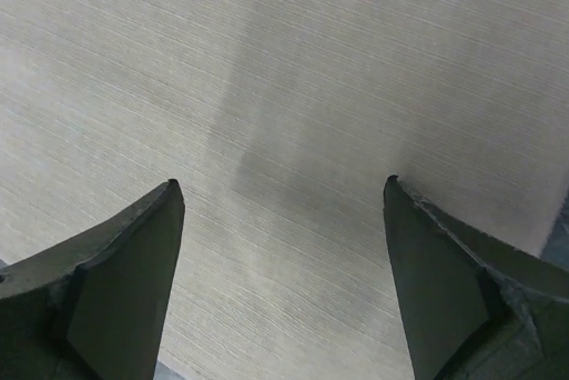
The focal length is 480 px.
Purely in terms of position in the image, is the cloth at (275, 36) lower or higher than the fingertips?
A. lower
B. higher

B

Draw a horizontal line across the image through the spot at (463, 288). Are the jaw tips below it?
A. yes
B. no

B

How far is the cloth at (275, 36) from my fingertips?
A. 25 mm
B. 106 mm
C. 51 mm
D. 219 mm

C

